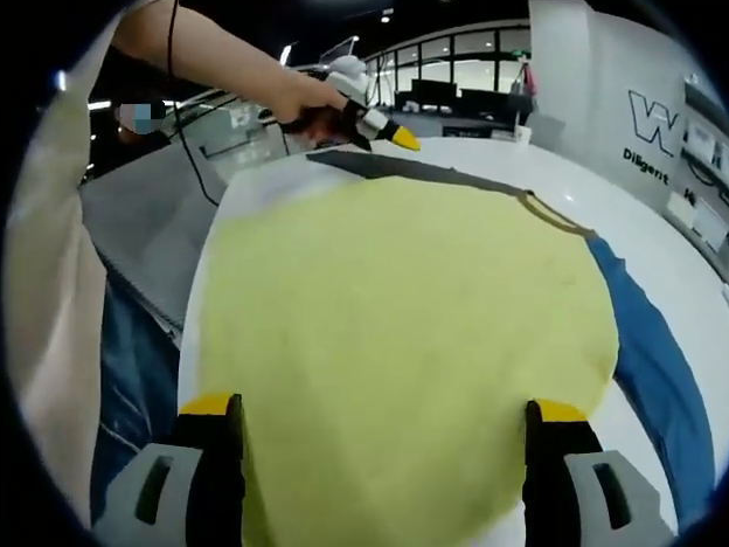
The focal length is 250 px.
* **estimated depth of pixel 416,362:** 13.0 cm
* **line length pixel 416,362 to pixel 209,359:** 13.9 cm
* **further back: pixel 209,359 or pixel 574,235:** pixel 574,235
* **more remote of pixel 522,233 and pixel 432,131:** pixel 432,131
* **Distance (pixel 522,233, pixel 421,282):** 14.4 cm
* **real distance pixel 432,131 to pixel 526,132:** 145.5 cm
